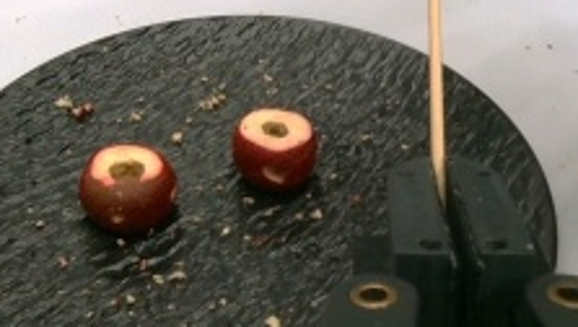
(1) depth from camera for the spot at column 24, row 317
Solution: Around 16.4 cm.
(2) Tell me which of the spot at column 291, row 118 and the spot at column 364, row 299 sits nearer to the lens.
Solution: The spot at column 364, row 299.
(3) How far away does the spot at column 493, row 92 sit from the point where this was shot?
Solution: Around 28.0 cm.
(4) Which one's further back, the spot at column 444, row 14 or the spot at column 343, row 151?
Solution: The spot at column 444, row 14.
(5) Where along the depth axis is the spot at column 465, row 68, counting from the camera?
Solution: Around 29.5 cm.
